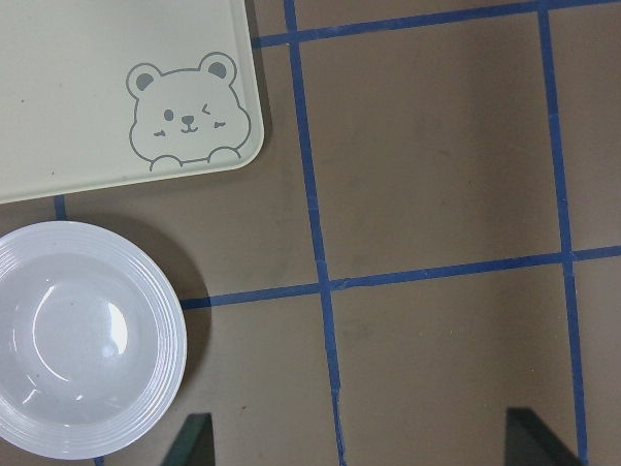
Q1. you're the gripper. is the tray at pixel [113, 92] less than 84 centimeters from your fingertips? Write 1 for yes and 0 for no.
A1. 1

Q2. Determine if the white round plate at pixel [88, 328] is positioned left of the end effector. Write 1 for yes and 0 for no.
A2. 1

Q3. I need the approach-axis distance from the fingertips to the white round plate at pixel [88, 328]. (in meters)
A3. 0.305 meters

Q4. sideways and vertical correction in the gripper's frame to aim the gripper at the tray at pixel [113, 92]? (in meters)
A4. 0.209 meters to the left, 0.171 meters up

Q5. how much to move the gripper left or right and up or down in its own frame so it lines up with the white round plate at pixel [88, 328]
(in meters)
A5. 0.241 meters to the left, 0.055 meters down

